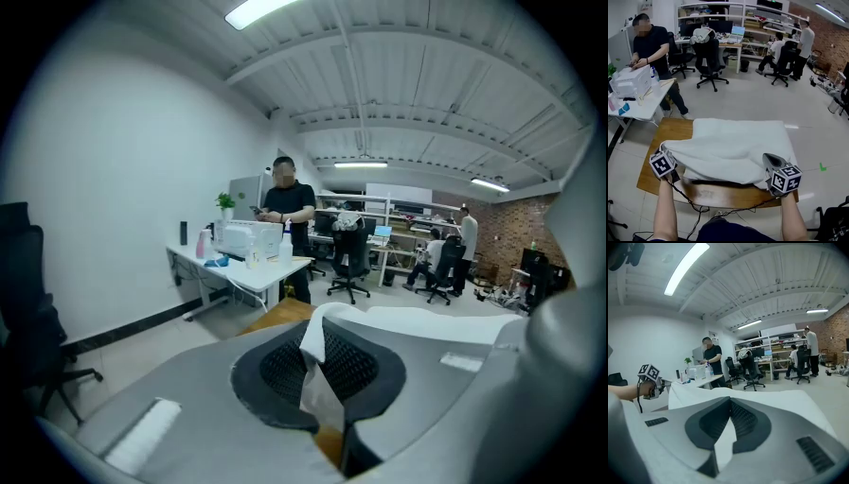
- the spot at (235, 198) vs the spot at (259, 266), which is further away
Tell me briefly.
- That would be the spot at (235, 198).
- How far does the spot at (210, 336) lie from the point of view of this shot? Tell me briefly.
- Around 0.99 meters.
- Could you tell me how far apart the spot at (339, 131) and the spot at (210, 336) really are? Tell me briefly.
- About 3.50 meters apart.
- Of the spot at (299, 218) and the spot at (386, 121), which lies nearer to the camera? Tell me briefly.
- That's the spot at (299, 218).
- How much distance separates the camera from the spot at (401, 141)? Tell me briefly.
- Looks like 2.07 meters.
